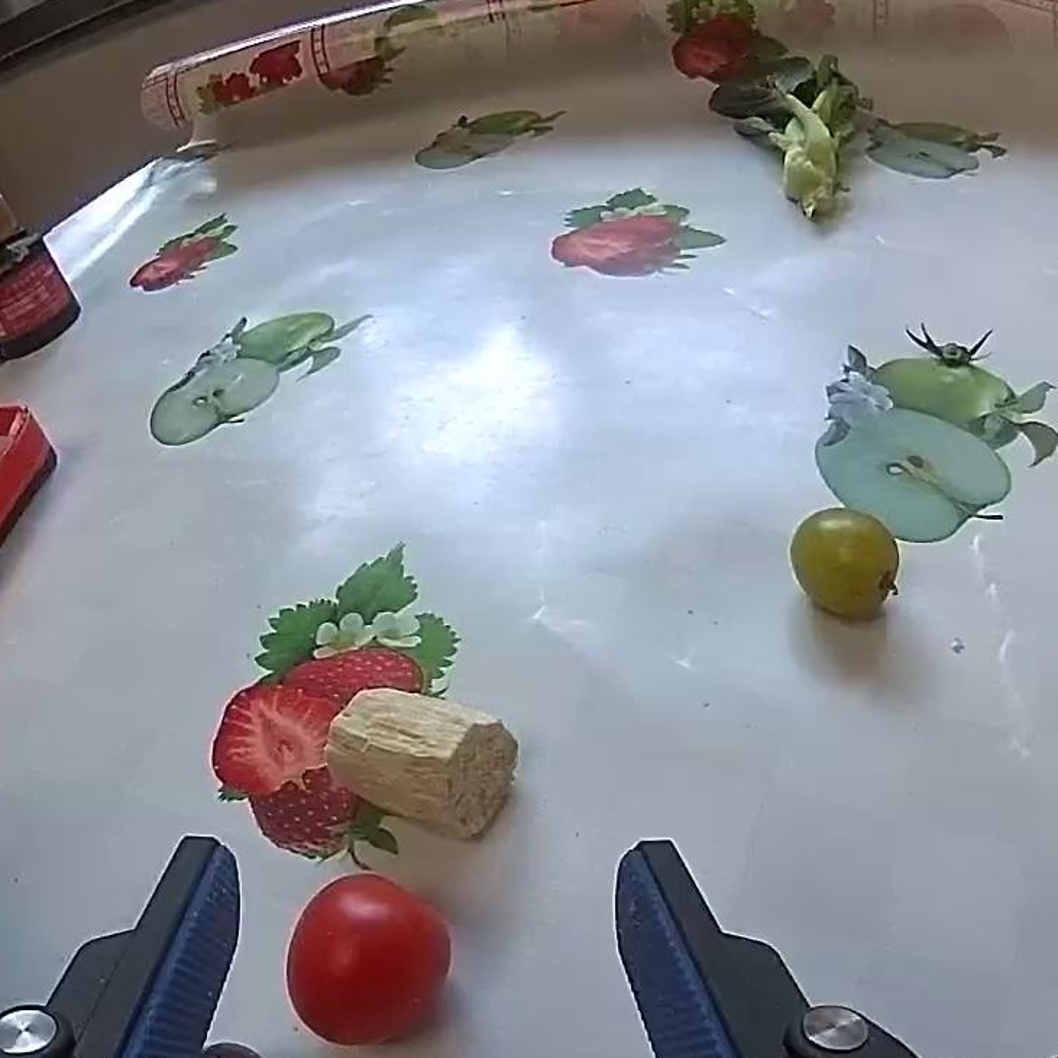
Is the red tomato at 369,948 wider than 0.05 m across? No
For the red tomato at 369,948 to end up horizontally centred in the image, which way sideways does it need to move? Right
